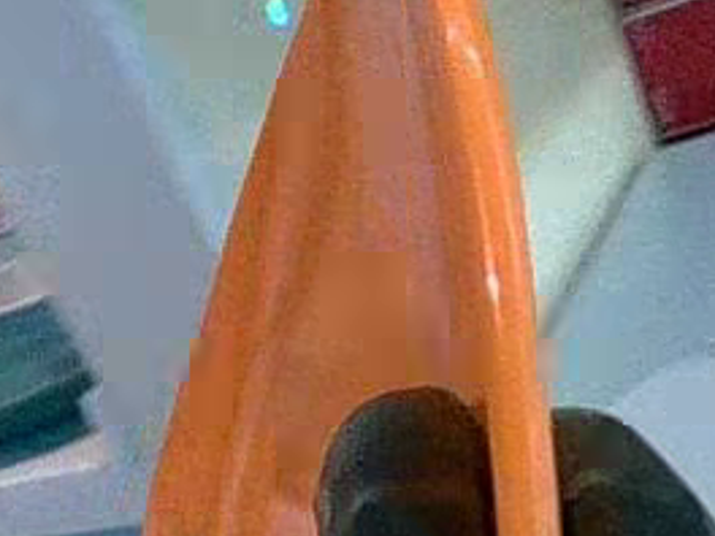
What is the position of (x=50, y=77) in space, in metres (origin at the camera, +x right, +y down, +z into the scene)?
(-0.102, -0.063, 0.377)

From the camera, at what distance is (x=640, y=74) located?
868mm

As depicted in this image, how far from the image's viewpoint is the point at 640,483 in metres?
0.075

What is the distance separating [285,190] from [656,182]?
564 millimetres

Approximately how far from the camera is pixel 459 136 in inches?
3.18

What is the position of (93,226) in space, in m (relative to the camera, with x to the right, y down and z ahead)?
(-0.094, -0.014, 0.398)

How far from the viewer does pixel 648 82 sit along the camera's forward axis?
870 mm

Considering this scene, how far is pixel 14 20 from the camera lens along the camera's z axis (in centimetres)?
37.4

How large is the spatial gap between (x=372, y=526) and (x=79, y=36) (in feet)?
1.058

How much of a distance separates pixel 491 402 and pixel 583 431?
13 millimetres

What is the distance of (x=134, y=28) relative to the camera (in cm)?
36.3

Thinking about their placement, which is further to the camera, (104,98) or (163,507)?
(104,98)

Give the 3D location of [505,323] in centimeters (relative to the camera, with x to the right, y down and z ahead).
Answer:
(1.0, 0.4, 7.4)

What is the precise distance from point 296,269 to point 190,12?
226 millimetres

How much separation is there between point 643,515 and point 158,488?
0.196 m

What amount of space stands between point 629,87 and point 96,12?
1.856 ft

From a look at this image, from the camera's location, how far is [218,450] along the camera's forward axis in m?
0.230

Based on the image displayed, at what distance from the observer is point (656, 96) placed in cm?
87.3

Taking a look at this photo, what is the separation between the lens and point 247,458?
217 mm
